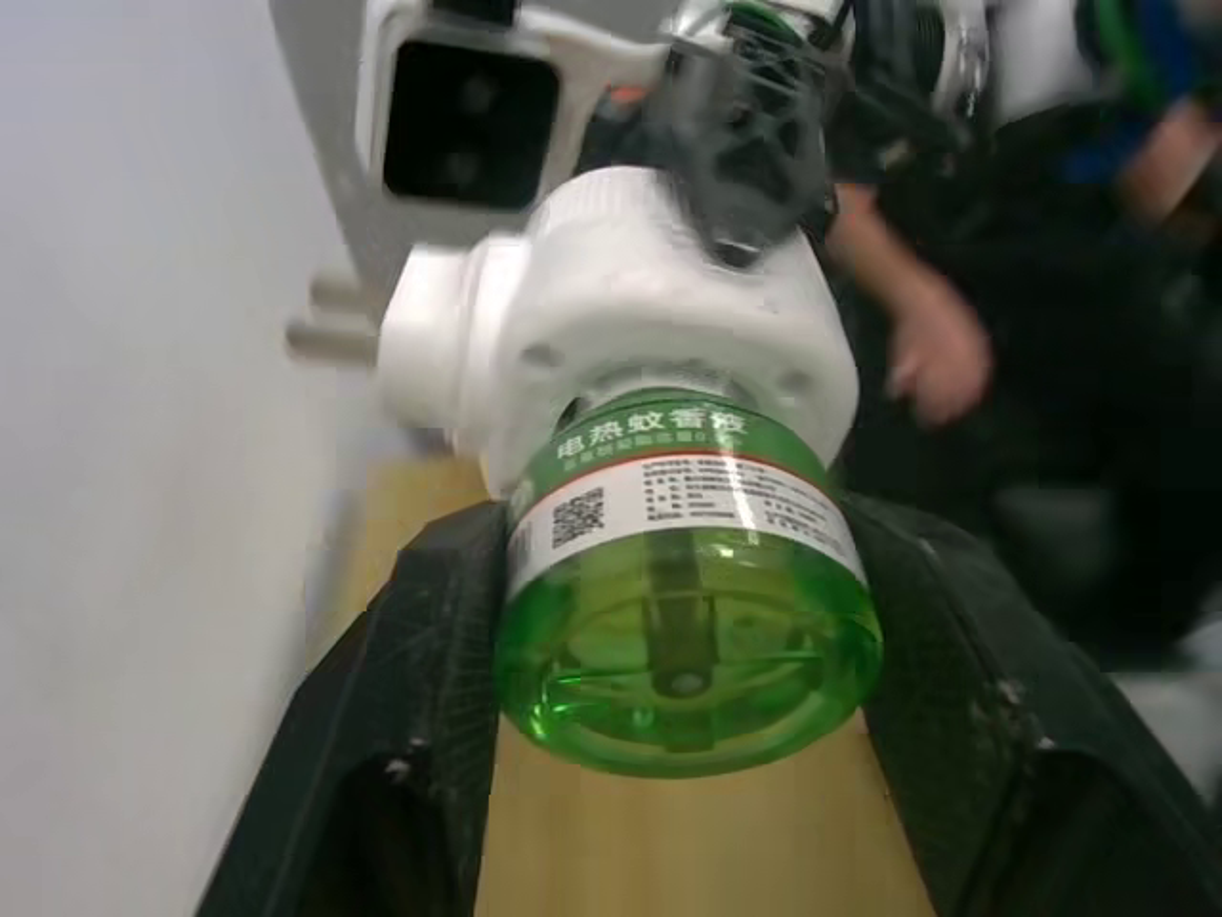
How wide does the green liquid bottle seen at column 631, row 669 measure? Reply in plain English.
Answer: I'd estimate 3.6cm.
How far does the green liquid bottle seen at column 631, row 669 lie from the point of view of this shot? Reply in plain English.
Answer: 7.8cm or so.
